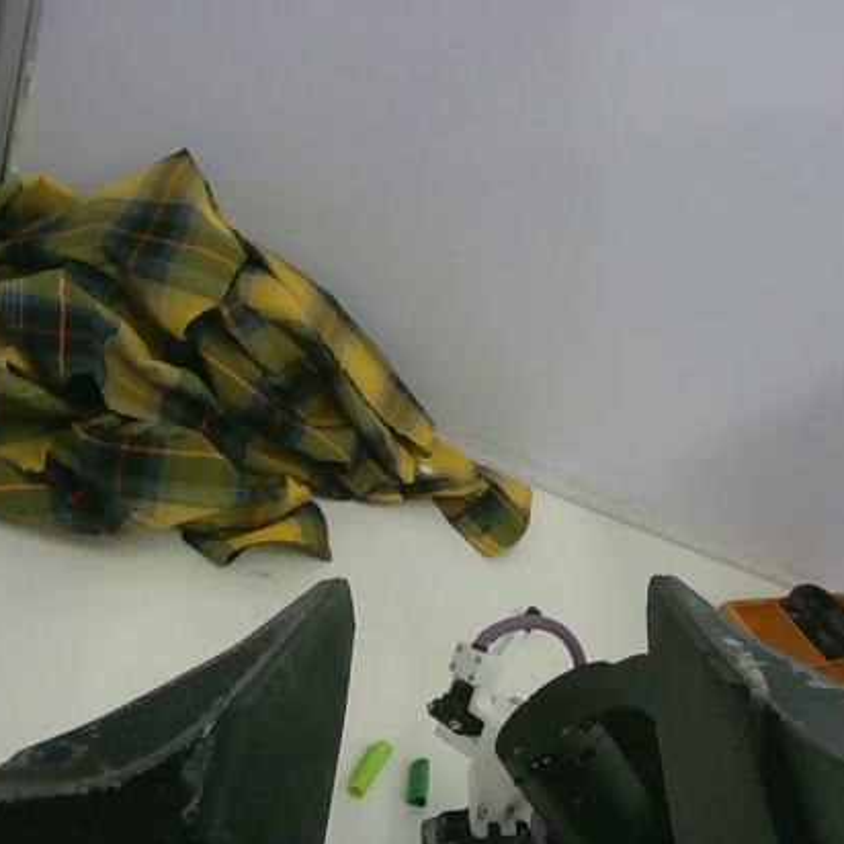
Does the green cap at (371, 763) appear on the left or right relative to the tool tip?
left
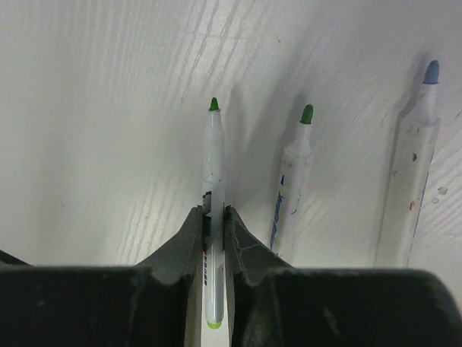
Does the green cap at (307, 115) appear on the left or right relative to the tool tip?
right
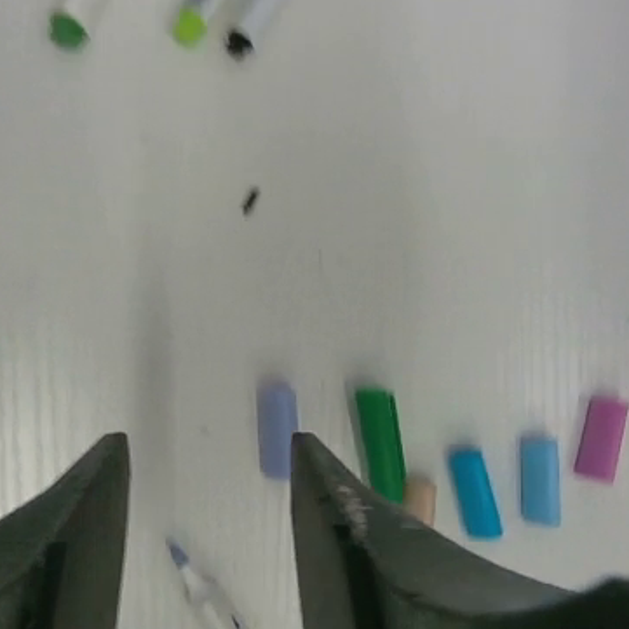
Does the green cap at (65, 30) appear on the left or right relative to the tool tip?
left
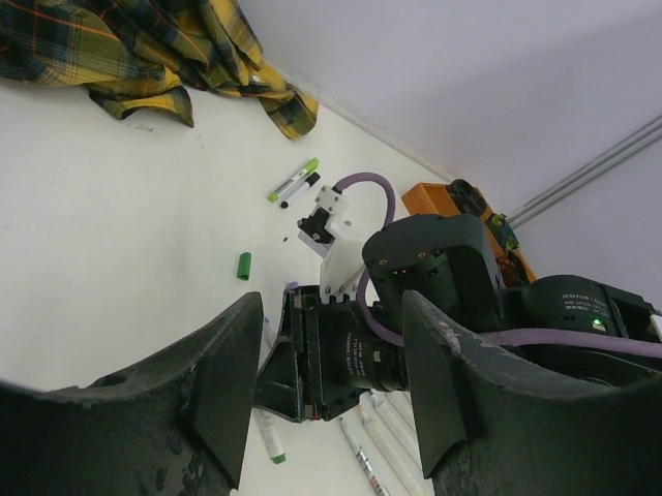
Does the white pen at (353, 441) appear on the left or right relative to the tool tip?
right
